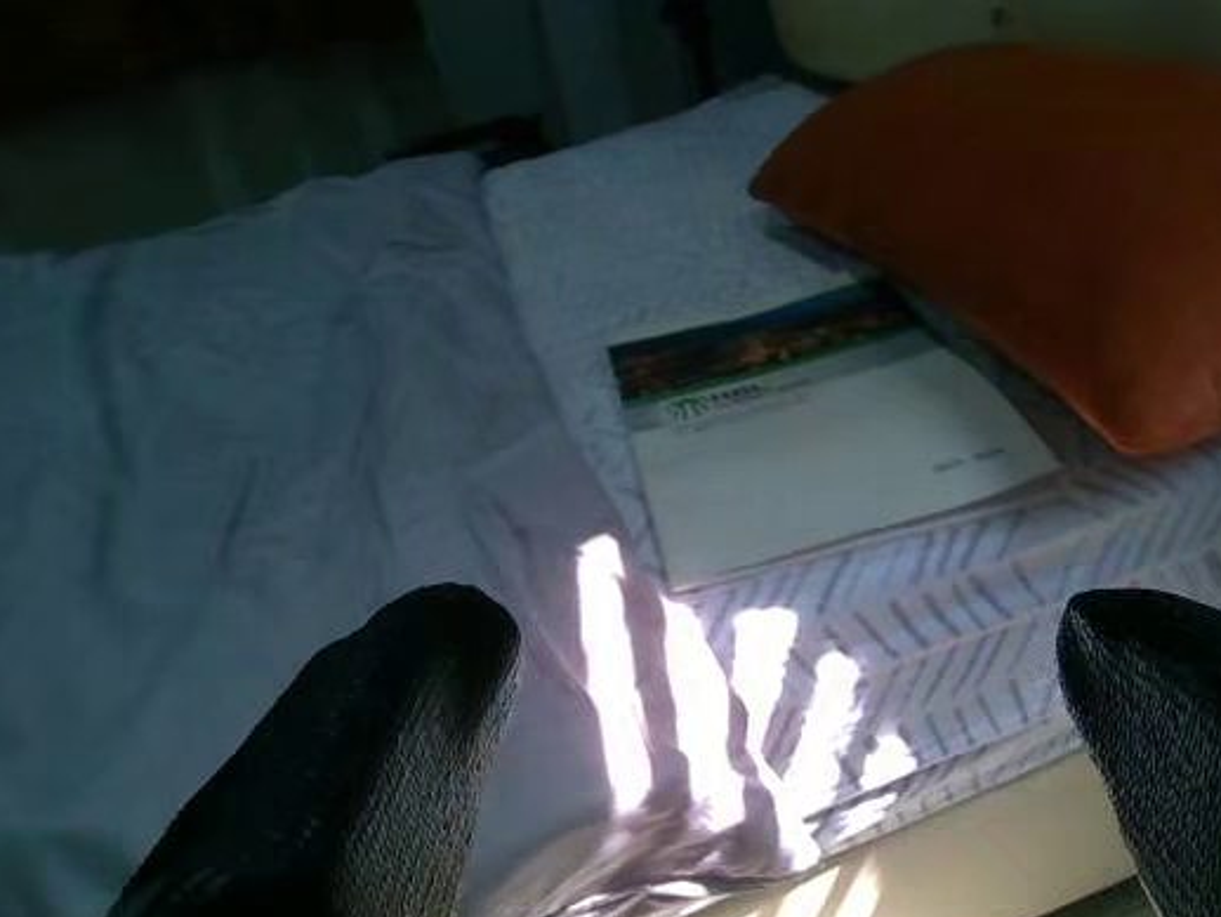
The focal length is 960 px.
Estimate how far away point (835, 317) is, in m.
0.650
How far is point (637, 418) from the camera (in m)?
0.589
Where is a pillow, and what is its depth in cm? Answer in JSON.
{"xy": [1189, 246], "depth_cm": 43.0}
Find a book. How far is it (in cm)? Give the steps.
Location: (807, 425)
Opposite edges: (640, 470), (984, 379)
Size in the image = √((984 − 640)² + (470 − 379)²) = 356 px
True size ≈ 20.2 cm
Distance = focal length × true size ÷ size in the image = 960 × 20.2 ÷ 356 = 54.5 cm
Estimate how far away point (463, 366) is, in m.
0.625
